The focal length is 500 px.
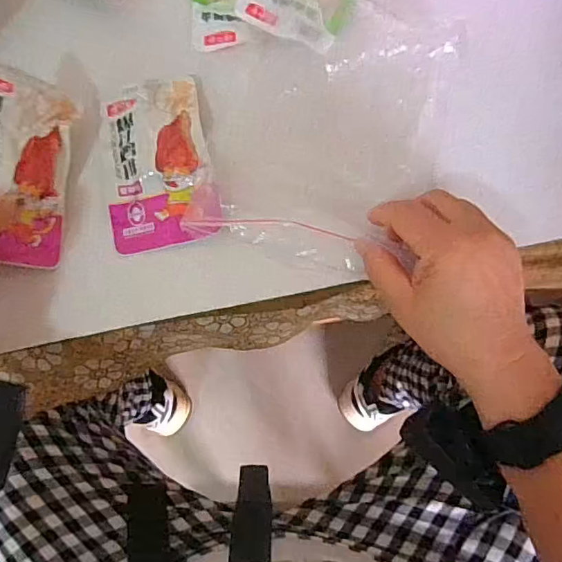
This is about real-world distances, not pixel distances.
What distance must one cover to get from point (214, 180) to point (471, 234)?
0.176 metres

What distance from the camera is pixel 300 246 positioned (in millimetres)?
356

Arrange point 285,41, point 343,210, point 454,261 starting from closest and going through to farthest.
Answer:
1. point 454,261
2. point 343,210
3. point 285,41

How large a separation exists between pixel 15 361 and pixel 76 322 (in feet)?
0.240

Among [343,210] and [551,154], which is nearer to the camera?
[343,210]

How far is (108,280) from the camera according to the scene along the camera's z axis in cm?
34.8

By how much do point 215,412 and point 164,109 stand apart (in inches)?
22.71

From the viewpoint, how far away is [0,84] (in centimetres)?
33.6

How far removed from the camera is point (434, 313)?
0.298 meters

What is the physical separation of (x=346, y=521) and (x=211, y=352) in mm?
506

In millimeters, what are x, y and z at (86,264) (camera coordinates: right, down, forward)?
(-139, -12, 350)

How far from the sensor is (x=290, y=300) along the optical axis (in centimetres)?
36.0

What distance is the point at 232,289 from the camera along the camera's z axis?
1.159 feet

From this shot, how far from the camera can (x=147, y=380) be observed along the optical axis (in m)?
0.720

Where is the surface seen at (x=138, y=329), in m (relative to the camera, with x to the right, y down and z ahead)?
(-0.109, 0.037, 0.374)

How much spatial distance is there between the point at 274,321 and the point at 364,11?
10.13 inches

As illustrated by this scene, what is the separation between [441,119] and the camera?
0.396 m

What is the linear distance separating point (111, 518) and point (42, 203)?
0.807 feet

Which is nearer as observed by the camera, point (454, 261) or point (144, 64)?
point (454, 261)

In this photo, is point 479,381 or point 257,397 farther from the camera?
point 257,397

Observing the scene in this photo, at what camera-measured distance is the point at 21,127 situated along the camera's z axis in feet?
1.100

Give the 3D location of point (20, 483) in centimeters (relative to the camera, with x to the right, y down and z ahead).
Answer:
(-20.3, 15.7, 37.4)

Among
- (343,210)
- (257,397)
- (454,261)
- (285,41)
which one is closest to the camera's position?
(454,261)
